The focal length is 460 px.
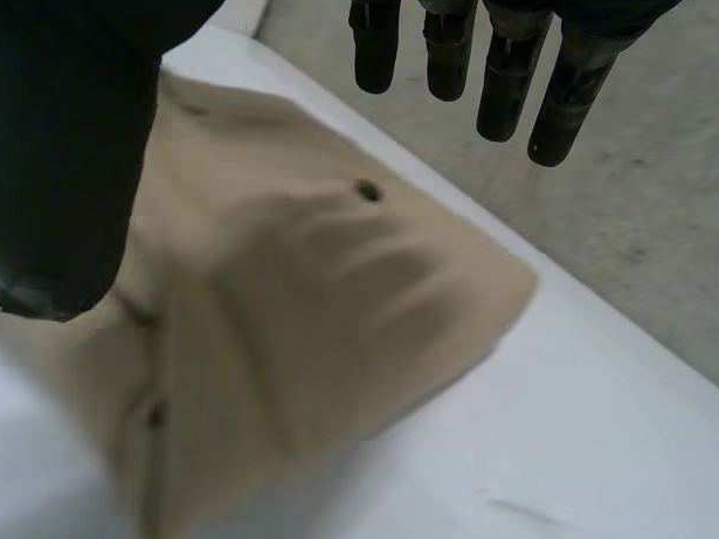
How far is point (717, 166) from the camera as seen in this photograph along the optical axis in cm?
55.3

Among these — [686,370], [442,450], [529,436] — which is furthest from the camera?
[686,370]

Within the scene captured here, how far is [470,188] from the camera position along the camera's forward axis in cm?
72.0

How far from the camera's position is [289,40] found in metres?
0.870

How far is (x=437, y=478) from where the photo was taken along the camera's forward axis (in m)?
0.200

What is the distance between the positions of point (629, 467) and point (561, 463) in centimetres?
7.0

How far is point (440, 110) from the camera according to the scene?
72.9cm

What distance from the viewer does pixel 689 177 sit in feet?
1.866

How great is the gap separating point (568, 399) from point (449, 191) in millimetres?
413

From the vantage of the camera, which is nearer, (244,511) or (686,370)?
(244,511)

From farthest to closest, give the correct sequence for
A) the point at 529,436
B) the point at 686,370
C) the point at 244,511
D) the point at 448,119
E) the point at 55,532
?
the point at 448,119, the point at 686,370, the point at 529,436, the point at 244,511, the point at 55,532

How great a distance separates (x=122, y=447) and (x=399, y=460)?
109mm

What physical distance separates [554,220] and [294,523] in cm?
61.0

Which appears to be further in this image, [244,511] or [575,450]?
[575,450]

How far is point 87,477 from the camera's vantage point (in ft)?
0.443

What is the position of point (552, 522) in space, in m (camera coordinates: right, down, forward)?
(0.090, 0.117, 0.213)

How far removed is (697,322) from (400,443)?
0.560 metres

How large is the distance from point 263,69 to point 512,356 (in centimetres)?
56.2

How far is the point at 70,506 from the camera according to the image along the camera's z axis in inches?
5.06

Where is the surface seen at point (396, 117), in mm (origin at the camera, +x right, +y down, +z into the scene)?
(63, -254, 771)

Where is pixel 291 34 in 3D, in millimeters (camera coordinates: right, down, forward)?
(-128, -445, 865)

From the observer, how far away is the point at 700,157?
0.560m

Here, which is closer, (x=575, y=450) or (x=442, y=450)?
(x=442, y=450)
